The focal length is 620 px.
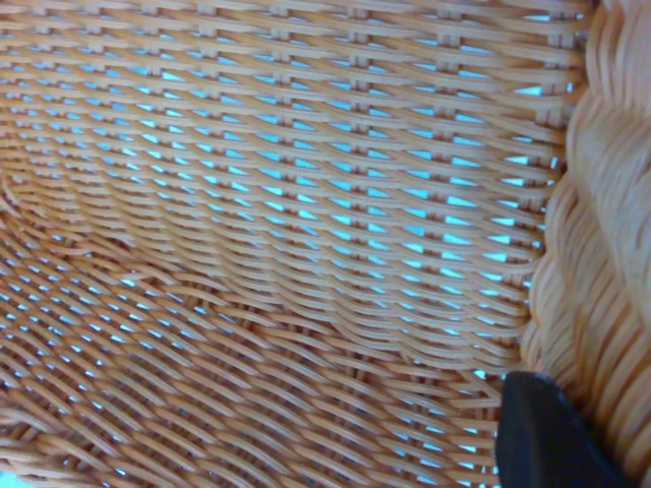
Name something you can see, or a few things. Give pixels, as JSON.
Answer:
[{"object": "brown basket", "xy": [284, 223]}]

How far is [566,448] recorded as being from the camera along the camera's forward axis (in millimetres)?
95
